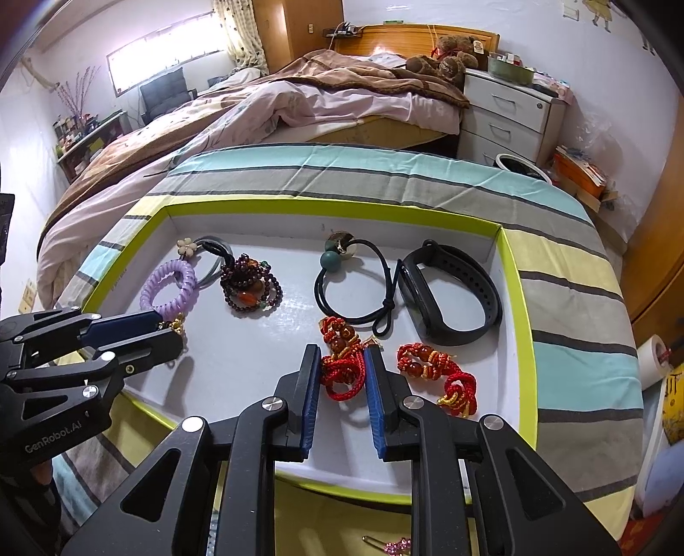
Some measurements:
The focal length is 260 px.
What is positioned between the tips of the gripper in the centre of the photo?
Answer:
The gripper is holding a red braided cord item decorated with beads.
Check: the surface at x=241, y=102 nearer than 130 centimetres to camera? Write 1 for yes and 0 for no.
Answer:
1
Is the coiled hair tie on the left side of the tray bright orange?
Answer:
No, the coiled hair tie on the left side of the tray is light purple.
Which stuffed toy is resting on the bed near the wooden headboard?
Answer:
A brown teddy bear
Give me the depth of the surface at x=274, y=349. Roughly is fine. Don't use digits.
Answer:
Fourteen centimetres
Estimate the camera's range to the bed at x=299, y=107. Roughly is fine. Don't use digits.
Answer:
Sixty-five centimetres
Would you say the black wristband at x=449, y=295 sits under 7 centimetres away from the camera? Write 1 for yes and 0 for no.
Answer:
0
